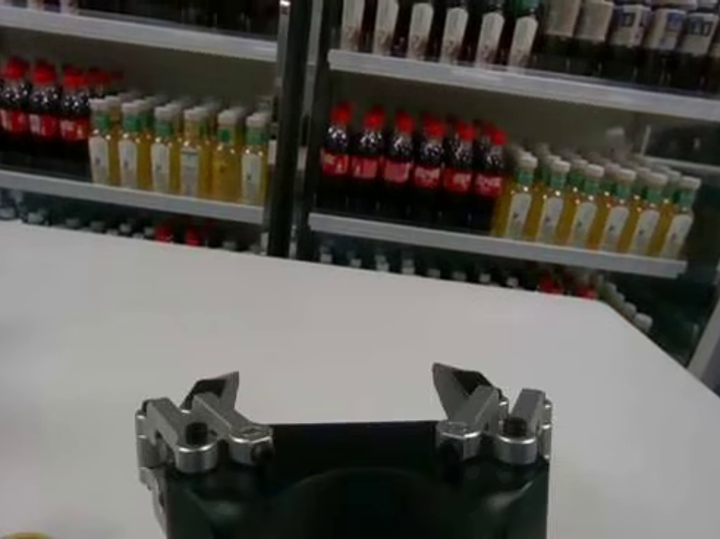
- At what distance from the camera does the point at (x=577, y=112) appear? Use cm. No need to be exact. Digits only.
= 135
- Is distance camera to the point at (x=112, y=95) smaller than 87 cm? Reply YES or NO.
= NO
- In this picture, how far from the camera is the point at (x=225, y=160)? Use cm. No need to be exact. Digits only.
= 110
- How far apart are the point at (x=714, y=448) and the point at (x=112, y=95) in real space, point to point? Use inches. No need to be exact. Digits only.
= 49
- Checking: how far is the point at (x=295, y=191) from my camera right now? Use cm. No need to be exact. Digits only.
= 102
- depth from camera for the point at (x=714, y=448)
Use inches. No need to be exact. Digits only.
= 15
